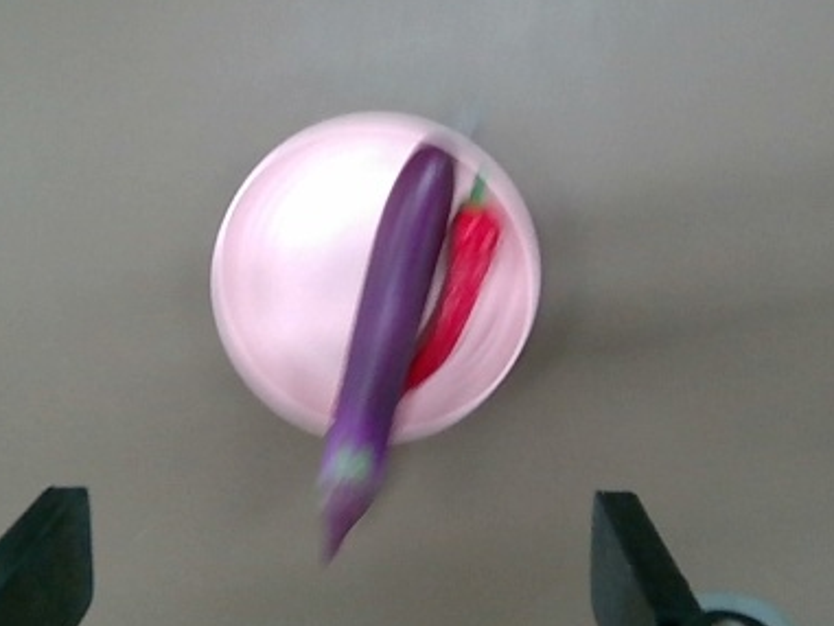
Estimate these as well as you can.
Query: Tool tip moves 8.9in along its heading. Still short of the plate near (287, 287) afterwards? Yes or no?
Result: Yes
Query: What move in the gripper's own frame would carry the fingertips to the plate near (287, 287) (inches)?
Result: Left 2.4in, then down 1.3in, then forward 14.5in
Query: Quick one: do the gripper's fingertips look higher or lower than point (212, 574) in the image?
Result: Higher
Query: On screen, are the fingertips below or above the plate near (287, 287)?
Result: Below
